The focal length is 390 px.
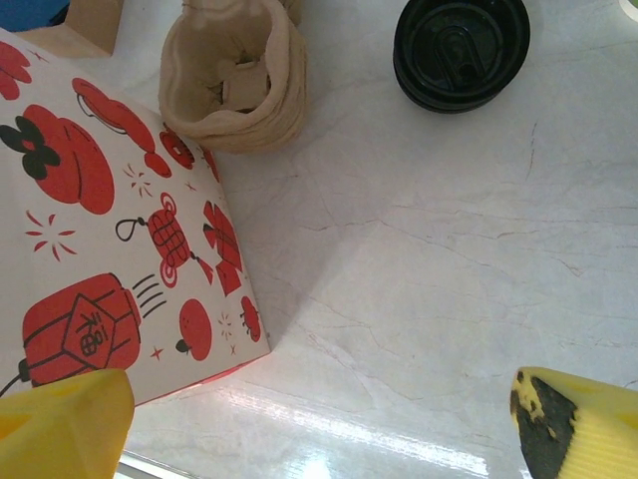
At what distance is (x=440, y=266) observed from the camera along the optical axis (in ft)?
0.987

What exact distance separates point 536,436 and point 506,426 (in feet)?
0.750

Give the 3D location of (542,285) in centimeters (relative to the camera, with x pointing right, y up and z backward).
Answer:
(16.2, -3.2, -27.7)

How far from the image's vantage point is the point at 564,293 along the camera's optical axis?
0.891 ft

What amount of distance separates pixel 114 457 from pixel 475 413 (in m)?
0.265

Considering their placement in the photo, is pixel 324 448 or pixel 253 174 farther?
pixel 253 174

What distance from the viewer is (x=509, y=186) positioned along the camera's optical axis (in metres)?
0.290

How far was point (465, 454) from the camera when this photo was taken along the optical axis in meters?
0.281

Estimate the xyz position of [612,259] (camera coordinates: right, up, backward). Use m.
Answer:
(0.203, -0.013, -0.264)

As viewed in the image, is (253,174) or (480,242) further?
(253,174)

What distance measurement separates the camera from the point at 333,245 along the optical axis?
0.330 metres

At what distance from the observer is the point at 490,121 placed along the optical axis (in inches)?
11.77

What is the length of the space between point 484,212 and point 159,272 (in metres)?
0.231

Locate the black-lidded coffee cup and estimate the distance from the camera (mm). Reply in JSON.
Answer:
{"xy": [462, 51], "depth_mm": 286}

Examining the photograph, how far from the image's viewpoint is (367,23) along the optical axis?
341 millimetres

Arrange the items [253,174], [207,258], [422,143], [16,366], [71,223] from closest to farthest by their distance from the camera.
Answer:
[16,366], [71,223], [207,258], [422,143], [253,174]

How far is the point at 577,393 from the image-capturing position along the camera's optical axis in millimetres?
75

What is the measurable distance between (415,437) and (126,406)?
259mm
